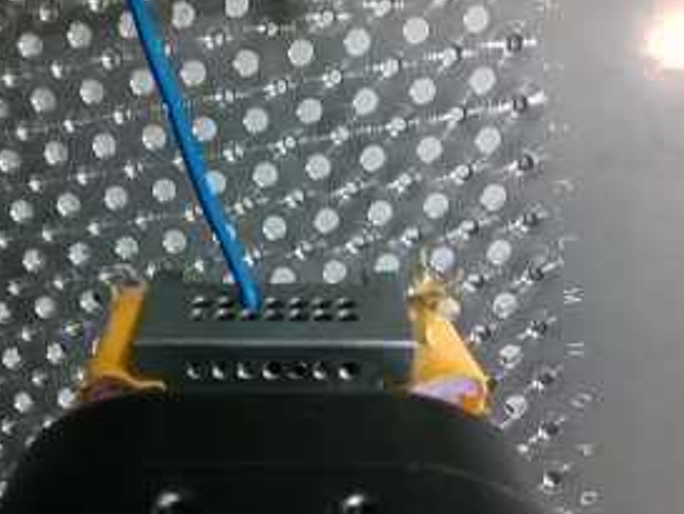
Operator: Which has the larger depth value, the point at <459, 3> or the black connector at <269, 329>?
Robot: Farther: the point at <459, 3>
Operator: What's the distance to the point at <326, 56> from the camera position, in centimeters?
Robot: It's roughly 26.9 cm from the lens.
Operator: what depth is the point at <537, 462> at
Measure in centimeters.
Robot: Somewhere near 29.8 cm.
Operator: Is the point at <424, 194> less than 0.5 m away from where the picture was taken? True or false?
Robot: true
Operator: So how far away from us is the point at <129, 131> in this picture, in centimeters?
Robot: It's about 28.1 cm away.
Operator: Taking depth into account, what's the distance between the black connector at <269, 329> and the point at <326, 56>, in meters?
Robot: It comes to 0.172 m.
